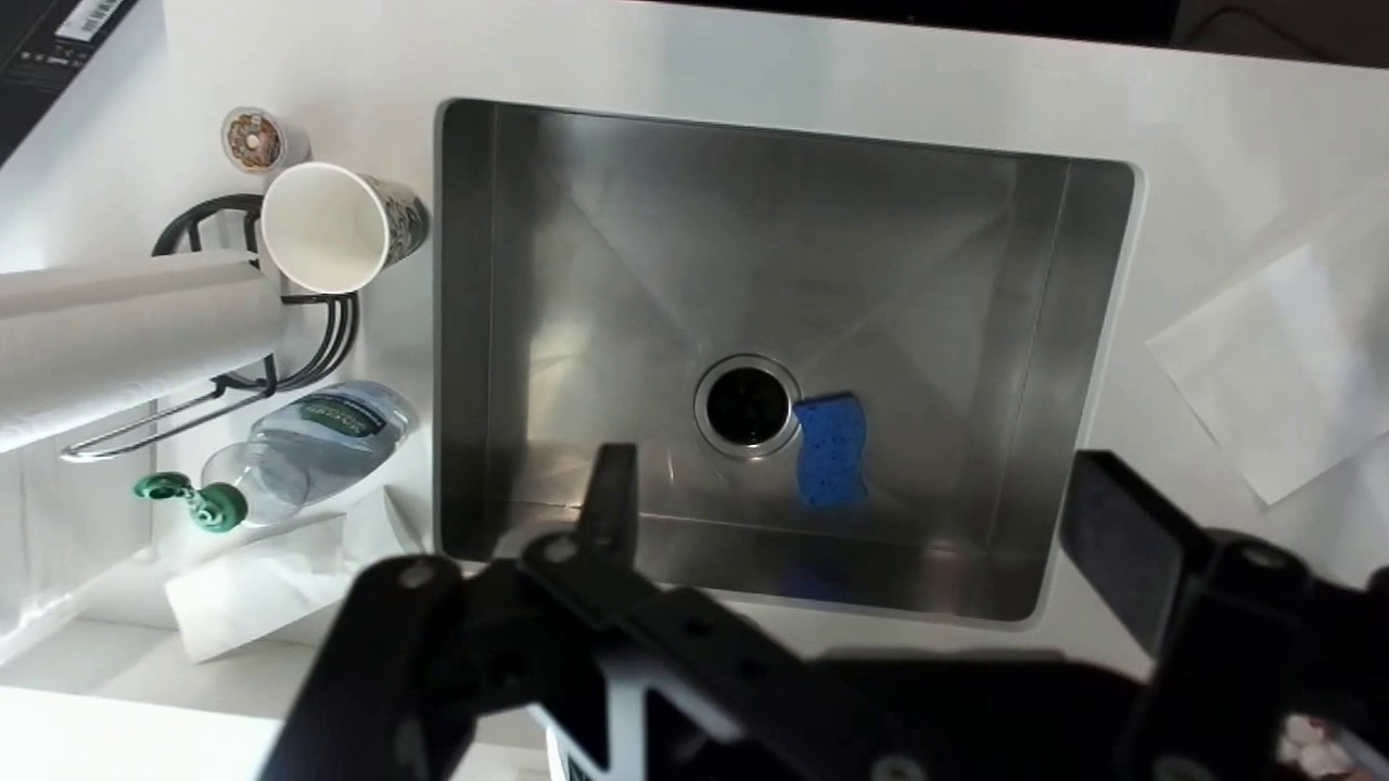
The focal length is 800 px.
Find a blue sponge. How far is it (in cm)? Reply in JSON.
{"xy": [831, 450], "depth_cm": 84.6}
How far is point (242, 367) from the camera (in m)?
0.652
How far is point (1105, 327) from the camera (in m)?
0.650
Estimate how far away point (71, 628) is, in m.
0.744
